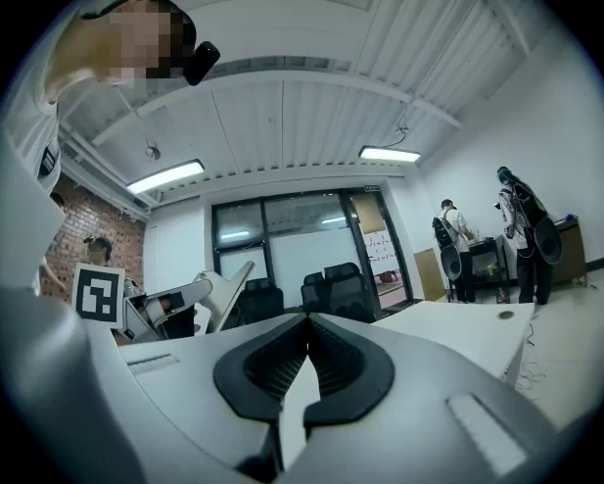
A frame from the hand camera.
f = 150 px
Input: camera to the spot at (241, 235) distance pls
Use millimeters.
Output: roughly 2471 mm
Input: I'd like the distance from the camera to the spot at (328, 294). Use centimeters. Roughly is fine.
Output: roughly 124 cm
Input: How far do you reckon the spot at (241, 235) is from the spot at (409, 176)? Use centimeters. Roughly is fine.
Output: roughly 369 cm
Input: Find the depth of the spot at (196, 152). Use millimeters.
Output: roughly 1606 mm
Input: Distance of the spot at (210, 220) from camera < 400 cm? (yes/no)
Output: yes
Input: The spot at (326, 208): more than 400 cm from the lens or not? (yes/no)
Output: no
